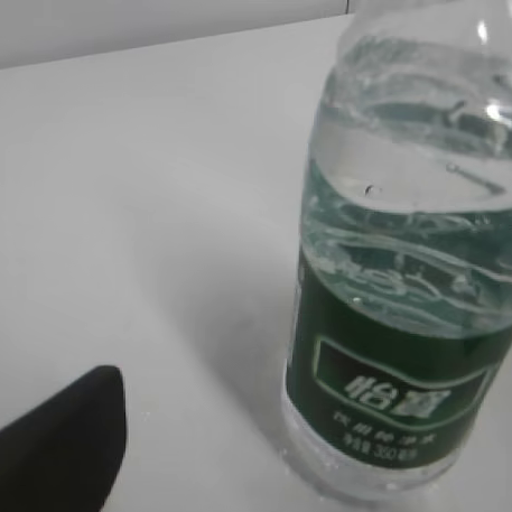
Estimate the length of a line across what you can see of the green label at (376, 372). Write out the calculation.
True size ~ 4.4 cm
Opposite edges: (294, 345), (478, 405)
Apparent size = sqrt((478 - 294)**2 + (405 - 345)**2) = 194 px
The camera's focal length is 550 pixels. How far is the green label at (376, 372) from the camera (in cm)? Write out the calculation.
Depth = focal length * true size / apparent size = 550 * 4.4 / 194 = 12.5 cm
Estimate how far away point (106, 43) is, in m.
0.378
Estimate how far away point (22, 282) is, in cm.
19.4
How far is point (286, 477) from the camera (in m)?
0.156
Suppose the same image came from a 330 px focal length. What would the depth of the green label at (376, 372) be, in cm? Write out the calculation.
Depth = focal length * true size / apparent size = 330 * 4.4 / 194 = 7.5 cm
